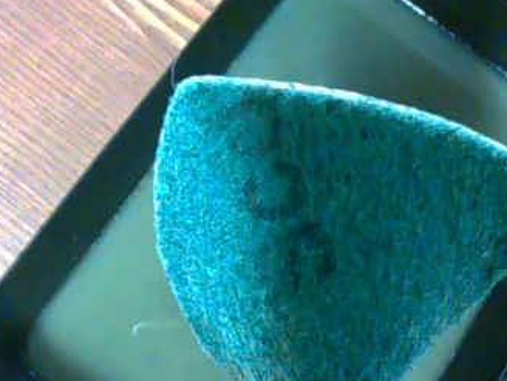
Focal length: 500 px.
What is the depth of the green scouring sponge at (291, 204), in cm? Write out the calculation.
True size ≈ 5.2 cm
Edge pixels: (174, 95), (433, 336)
Size in the image = √((433 - 174)² + (336 - 95)²) = 354 px
Distance from the camera = focal length × true size / size in the image = 500 × 5.2 / 354 = 7.3 cm
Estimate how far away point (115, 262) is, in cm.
22.8
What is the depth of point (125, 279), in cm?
22.8
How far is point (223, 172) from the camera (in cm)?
7.1
